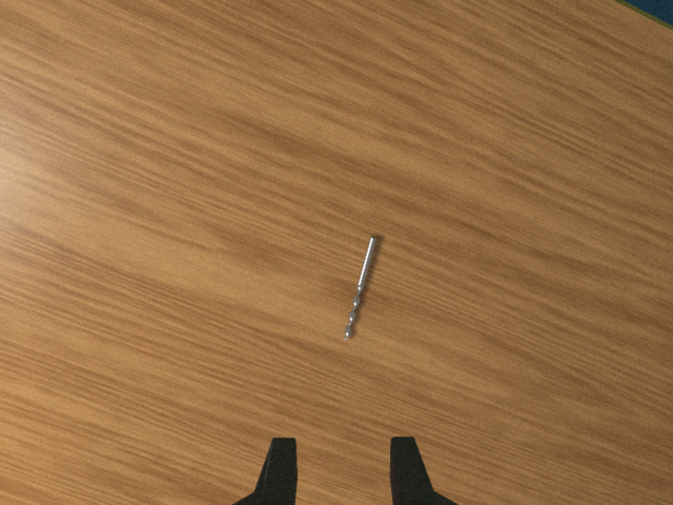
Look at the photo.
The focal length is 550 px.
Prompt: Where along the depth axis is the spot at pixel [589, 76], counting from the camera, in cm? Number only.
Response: 22.3

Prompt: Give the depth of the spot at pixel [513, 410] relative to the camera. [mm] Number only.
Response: 277

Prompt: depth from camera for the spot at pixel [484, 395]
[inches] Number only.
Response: 10.8

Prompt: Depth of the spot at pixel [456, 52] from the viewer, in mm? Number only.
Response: 221

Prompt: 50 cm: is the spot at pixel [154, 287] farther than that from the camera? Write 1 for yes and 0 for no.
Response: 0

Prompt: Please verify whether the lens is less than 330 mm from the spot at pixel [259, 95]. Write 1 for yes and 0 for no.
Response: 1

